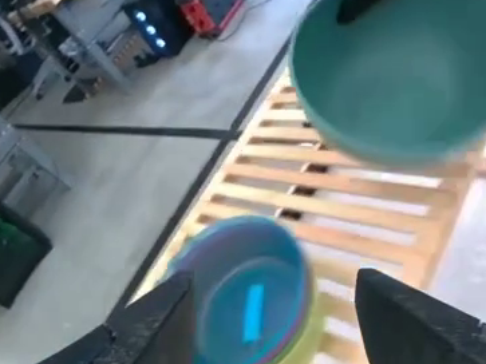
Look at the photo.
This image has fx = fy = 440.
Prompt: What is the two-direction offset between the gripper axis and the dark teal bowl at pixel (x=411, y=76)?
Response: Right by 12.3 cm / up by 4.2 cm

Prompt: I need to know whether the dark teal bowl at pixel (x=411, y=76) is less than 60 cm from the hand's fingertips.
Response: Yes

